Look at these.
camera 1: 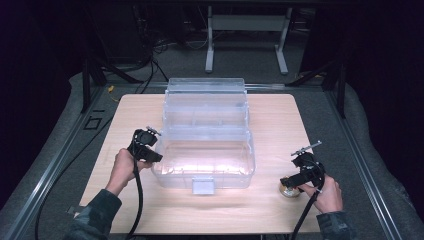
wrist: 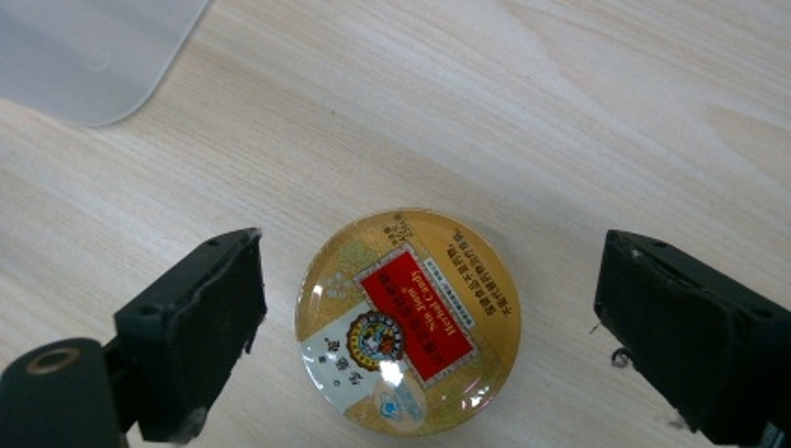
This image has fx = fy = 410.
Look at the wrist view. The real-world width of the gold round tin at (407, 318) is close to 7.1 centimeters.
